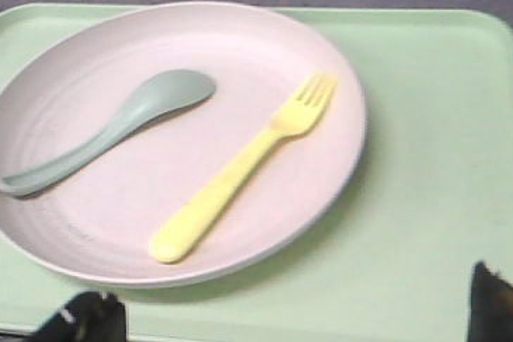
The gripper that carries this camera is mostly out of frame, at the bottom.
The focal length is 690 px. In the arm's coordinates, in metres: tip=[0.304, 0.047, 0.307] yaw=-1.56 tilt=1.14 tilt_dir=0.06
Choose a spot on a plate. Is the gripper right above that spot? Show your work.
Plate: at (87, 227)
Going straight down, the gripper lands: below the image
Offset right in the image ≈ -0.134 m
Offset up in the image ≈ 0.180 m
Image right, in the arm's axes = (cos(yaw), sin(yaw)) = (cos(-1.56), sin(-1.56)) = (0.011, -1.000)
Image up, in the arm's axes = (-sin(yaw), cos(yaw)) = (1.000, 0.011)
Move = offset right · image right + offset up · image up = -0.134 · (0.011, -1.000) + 0.180 · (1.000, 0.011) = (0.179, 0.136) m
Goal = tip + move = (0.304, 0.047) + (0.179, 0.136) = (0.483, 0.183) m
Distance to move = √(0.179² + 0.136²) = 0.225 m
Lined up (within 0.02 m)? 0.225 ≥ 0.02, so no
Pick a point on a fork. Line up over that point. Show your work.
Fork: at (302, 111)
Going straight down, the gripper lands: below the image
Offset right in the image ≈ -0.012 m
Offset up in the image ≈ 0.254 m
Image right, in the arm's axes = (cos(yaw), sin(yaw)) = (cos(-1.56), sin(-1.56)) = (0.011, -1.000)
Image up, in the arm's axes = (-sin(yaw), cos(yaw)) = (1.000, 0.011)
Move = offset right · image right + offset up · image up = -0.012 · (0.011, -1.000) + 0.254 · (1.000, 0.011) = (0.254, 0.015) m
Goal = tip + move = (0.304, 0.047) + (0.254, 0.015) = (0.558, 0.062) m
Distance to move = √(0.254² + 0.015²) = 0.254 m
Lined up already (within 0.02 m)? 0.254 ≥ 0.02, so no
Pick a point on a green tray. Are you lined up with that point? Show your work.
Green tray: at (367, 290)
Going straight down, the gripper lands: below the image
Offset right in the image ≈ 0.016 m
Offset up in the image ≈ 0.132 m
Image right, in the arm's axes = (cos(yaw), sin(yaw)) = (cos(-1.56), sin(-1.56)) = (0.011, -1.000)
Image up, in the arm's axes = (-sin(yaw), cos(yaw)) = (1.000, 0.011)
Move = offset right · image right + offset up · image up = 0.016 · (0.011, -1.000) + 0.132 · (1.000, 0.011) = (0.132, -0.015) m
Goal = tip + move = (0.304, 0.047) + (0.132, -0.015) = (0.436, 0.032) m
Distance to move = √(0.132² + (-0.015)²) = 0.133 m
Lined up (within 0.02 m)? 0.133 ≥ 0.02, so no
